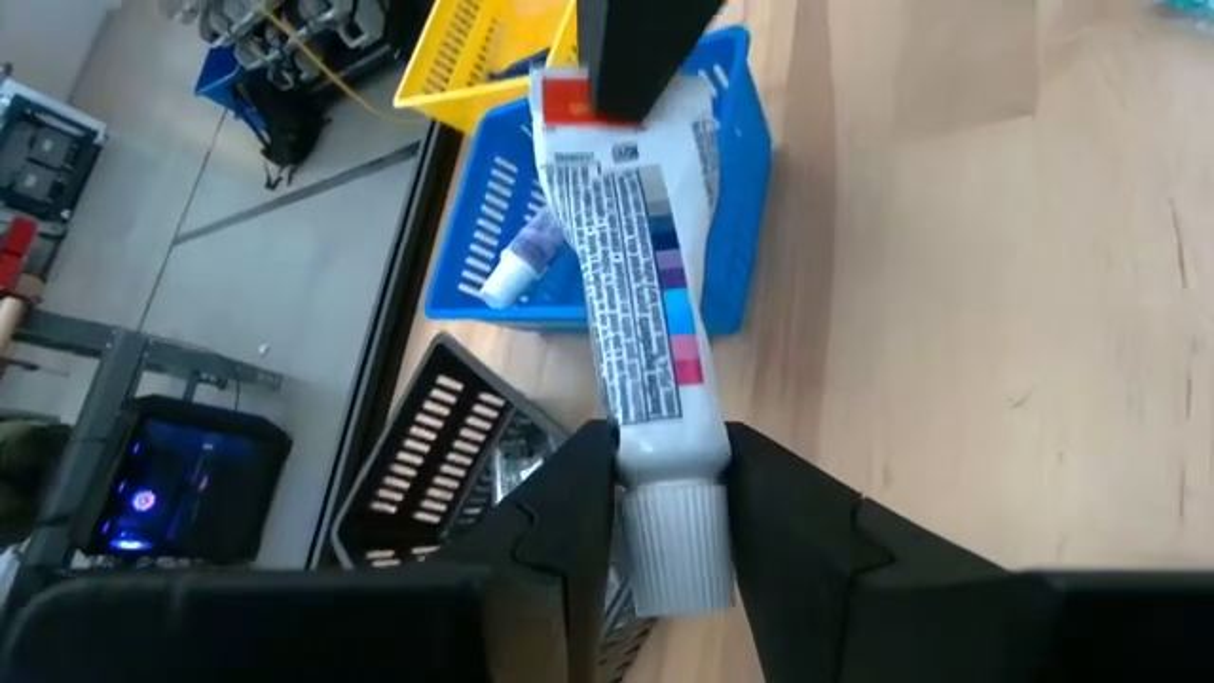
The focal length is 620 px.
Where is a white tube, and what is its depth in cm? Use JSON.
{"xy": [626, 173], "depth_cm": 11.8}
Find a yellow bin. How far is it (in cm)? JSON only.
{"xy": [482, 35], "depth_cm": 41.5}
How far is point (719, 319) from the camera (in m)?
0.243
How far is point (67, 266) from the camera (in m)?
3.783
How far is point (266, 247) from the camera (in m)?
3.012
